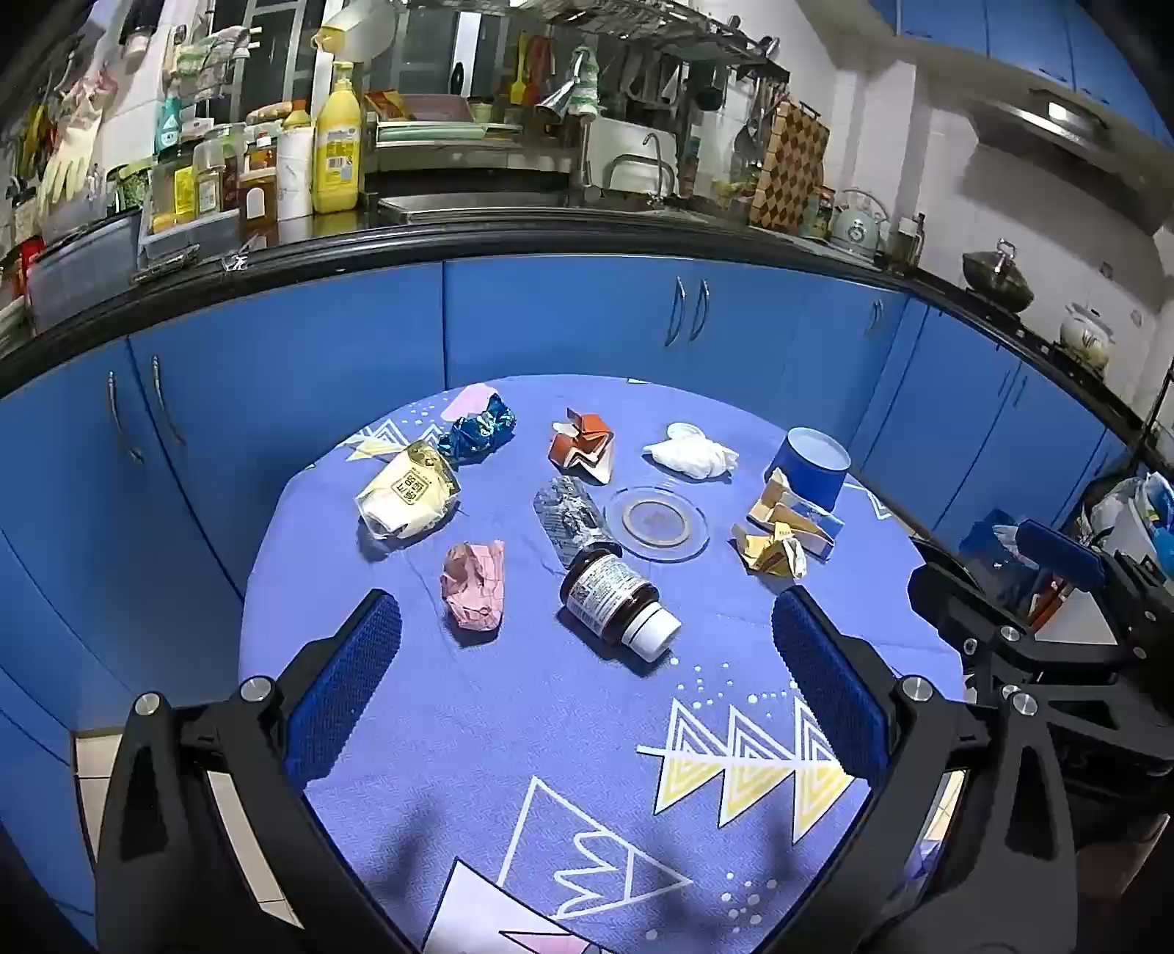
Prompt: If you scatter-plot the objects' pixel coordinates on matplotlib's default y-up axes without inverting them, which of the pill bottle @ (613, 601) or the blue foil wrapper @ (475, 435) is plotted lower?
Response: the blue foil wrapper

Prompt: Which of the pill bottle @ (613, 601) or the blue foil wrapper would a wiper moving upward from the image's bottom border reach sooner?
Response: the pill bottle

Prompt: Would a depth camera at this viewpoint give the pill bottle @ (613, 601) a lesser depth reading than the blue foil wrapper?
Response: yes

